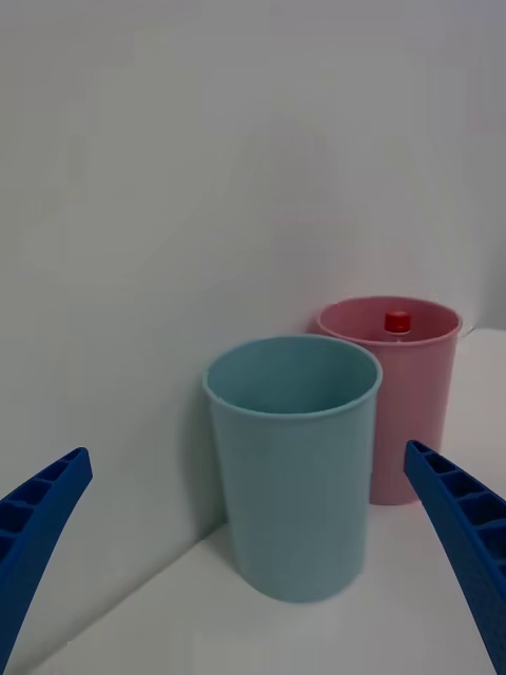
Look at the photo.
Input: The light blue bin: how wide?
Output: 5.6 in
Input: Let me know the length of the light blue bin.
Output: 10.7 in
Input: What's the range from the camera to the light blue bin?
Output: 13.4 in
